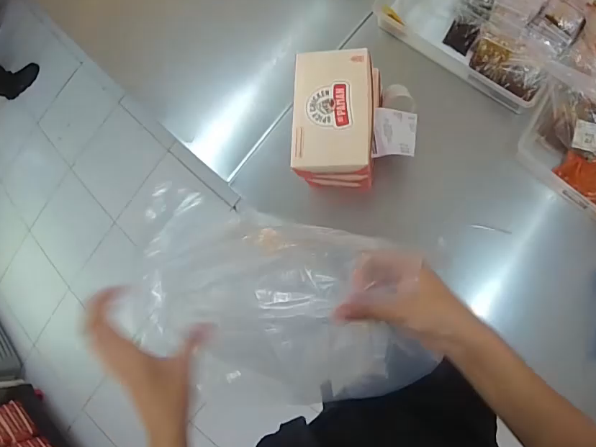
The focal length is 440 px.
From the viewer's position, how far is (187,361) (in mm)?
413

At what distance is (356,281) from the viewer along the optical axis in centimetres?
40.1

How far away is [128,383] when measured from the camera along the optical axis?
393 mm

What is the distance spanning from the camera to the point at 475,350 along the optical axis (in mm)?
367

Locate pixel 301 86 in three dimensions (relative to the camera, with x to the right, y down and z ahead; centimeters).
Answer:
(0.3, -19.8, 62.0)

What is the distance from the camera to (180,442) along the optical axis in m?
0.382

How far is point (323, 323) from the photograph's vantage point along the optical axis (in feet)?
1.389

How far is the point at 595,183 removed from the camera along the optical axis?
2.120 feet

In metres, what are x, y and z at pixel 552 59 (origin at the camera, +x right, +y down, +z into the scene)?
(0.447, -0.277, 0.644)

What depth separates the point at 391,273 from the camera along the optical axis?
403mm

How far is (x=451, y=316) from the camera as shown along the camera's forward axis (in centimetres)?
38.3

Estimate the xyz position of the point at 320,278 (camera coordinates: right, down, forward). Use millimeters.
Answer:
(20, 51, 405)
